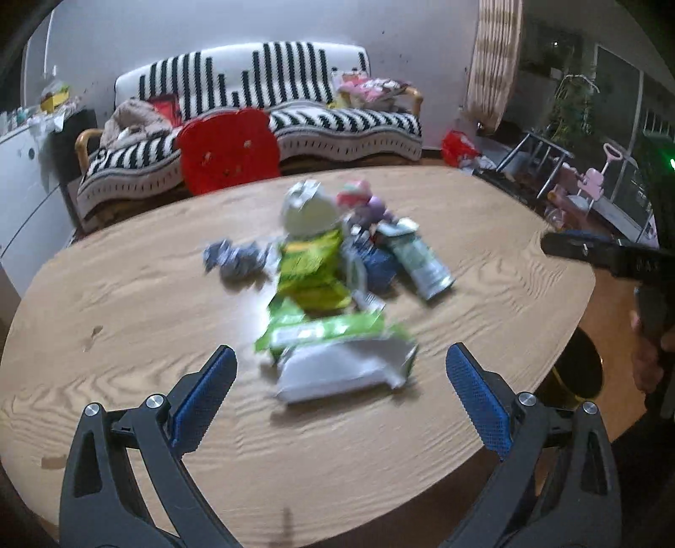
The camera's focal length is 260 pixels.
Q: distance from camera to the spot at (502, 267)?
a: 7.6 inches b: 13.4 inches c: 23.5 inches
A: b
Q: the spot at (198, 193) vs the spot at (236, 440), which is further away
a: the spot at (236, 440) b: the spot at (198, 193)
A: b
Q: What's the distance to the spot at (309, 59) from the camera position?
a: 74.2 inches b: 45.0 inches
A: b
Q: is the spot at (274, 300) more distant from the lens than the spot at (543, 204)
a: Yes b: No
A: b
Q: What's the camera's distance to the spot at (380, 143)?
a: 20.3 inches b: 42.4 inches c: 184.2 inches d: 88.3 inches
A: b
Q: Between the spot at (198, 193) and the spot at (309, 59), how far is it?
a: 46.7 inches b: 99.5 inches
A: a
